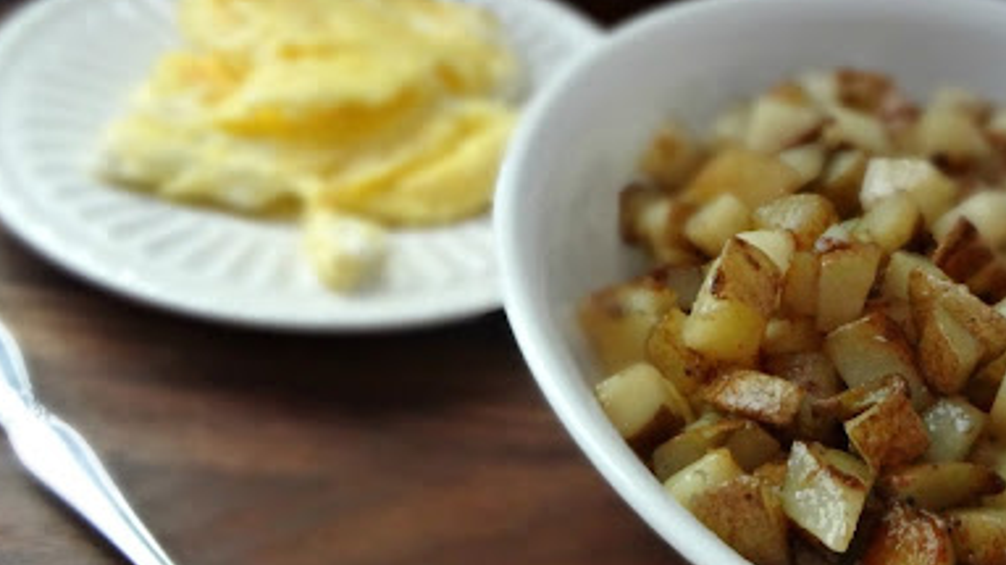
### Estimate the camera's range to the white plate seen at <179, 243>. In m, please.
0.463 m

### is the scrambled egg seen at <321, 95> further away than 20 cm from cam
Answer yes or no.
Yes

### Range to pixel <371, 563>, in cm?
39.2 cm

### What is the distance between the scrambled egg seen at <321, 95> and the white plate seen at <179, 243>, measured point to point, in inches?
2.4 in

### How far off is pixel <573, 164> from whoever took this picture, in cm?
39.9 cm

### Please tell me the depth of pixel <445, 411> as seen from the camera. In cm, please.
43.4 cm

